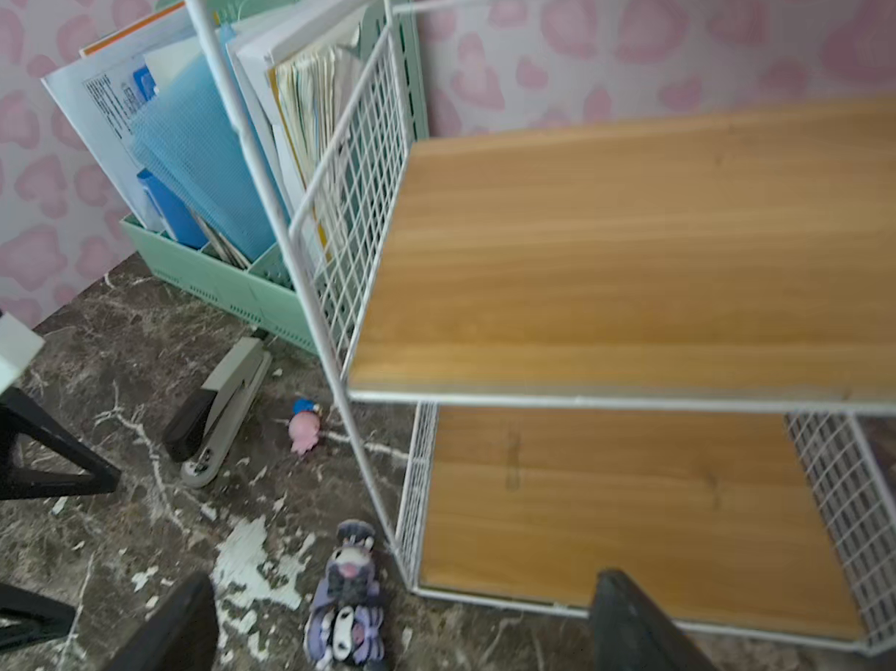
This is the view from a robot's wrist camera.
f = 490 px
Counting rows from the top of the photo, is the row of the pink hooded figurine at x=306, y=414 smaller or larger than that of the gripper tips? The row number is smaller for the pink hooded figurine at x=306, y=414.
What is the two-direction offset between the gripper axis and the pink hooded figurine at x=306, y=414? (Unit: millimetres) Shift 95 millimeters left and 201 millimeters down.
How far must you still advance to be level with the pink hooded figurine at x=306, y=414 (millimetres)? That'd be 325 millimeters.
